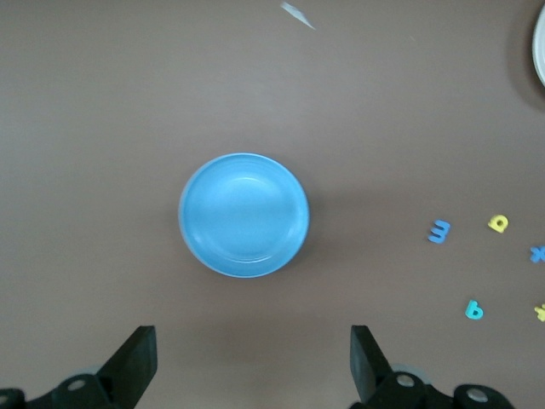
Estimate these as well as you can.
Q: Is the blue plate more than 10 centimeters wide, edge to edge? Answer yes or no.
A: Yes.
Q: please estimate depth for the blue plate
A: ~53 centimeters.
